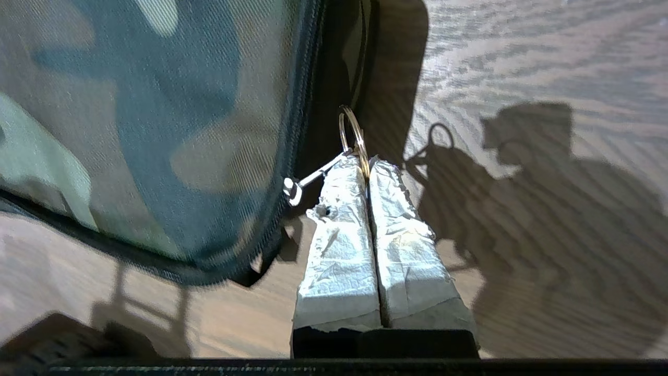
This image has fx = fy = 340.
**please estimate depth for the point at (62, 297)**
46.5 centimetres

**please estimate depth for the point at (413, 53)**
26.9 centimetres

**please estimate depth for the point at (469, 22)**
25.3 centimetres

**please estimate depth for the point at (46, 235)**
44.5 centimetres

